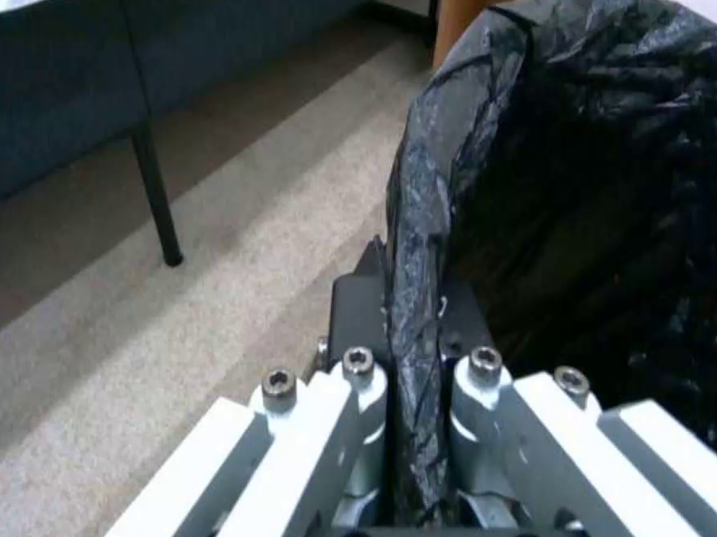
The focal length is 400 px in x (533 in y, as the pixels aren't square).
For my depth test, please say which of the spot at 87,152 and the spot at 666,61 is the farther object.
the spot at 87,152
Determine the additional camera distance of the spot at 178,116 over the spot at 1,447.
46.0 cm
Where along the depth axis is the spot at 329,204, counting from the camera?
74.0 cm
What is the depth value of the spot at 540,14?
14.0 cm
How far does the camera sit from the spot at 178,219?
69.6 cm
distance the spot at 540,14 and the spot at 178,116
92.5 cm
